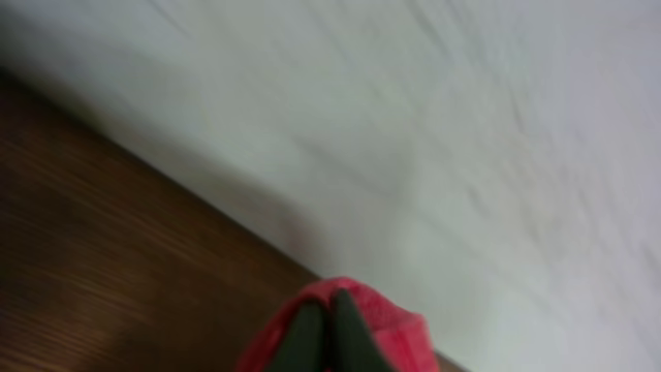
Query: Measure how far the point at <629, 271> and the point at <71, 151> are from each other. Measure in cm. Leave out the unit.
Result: 25.0
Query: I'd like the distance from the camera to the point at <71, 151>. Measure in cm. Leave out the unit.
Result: 13.4
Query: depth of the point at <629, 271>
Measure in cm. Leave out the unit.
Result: 15.4
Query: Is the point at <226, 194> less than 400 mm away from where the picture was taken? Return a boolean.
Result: True
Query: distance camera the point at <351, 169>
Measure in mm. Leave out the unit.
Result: 138
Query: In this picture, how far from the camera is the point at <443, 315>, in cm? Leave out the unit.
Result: 21.6
